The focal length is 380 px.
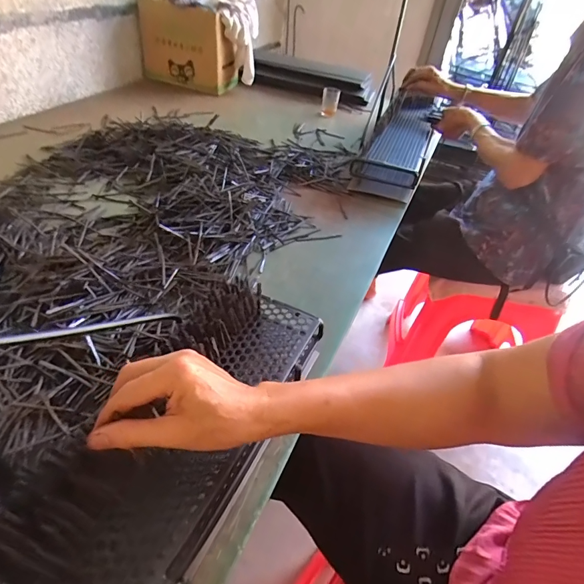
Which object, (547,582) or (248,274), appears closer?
(547,582)

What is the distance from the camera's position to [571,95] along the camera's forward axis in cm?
70.6

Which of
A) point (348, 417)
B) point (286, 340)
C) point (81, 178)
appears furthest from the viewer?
point (81, 178)

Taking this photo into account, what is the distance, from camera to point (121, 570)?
0.277 meters

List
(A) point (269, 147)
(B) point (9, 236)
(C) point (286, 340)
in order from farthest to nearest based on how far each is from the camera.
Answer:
(A) point (269, 147) → (B) point (9, 236) → (C) point (286, 340)

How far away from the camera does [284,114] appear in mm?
1319

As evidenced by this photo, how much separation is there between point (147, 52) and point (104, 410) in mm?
1546

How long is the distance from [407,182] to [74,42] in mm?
1109

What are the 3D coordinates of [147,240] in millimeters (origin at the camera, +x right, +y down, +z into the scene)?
(-258, -91, 676)

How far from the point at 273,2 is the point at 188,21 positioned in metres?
1.046

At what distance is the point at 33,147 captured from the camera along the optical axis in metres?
0.950

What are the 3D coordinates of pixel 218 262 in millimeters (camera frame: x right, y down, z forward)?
(-127, -50, 653)

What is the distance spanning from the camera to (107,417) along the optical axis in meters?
0.276

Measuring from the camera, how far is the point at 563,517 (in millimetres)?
230

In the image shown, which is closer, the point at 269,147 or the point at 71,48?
the point at 269,147

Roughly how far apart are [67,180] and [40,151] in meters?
0.186

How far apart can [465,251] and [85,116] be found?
46.11 inches

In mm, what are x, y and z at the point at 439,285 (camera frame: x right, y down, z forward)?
(382, -16, 984)

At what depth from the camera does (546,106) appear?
734 mm

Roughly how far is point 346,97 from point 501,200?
0.781 m

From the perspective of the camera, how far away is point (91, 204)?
2.555 feet

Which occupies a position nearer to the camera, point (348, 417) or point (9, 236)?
point (348, 417)

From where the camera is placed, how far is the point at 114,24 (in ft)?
4.168
